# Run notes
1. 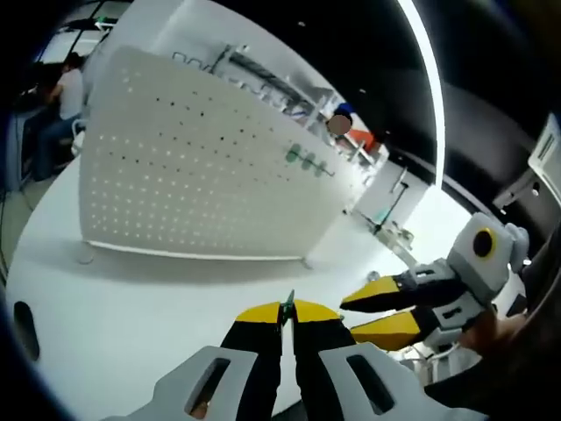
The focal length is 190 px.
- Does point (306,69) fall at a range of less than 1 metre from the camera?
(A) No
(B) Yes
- (A)
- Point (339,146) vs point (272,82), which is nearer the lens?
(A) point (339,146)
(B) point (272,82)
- (B)
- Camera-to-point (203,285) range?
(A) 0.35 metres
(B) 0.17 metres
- (A)
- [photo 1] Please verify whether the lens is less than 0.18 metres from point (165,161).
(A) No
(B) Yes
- (A)
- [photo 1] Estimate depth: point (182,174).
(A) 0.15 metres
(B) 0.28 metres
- (B)
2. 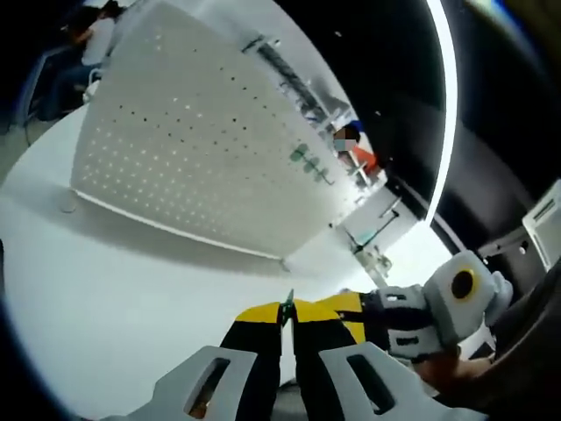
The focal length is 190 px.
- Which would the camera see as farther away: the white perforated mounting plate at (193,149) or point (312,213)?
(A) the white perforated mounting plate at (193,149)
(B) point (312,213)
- (B)
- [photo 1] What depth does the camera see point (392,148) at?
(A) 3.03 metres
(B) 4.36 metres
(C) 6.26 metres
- (B)
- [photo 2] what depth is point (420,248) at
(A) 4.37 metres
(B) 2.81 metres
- (A)
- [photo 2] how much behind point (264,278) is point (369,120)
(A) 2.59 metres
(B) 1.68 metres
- (A)
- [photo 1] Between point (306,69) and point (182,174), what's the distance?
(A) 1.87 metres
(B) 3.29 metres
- (B)
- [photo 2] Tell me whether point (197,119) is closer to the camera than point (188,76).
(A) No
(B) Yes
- (A)
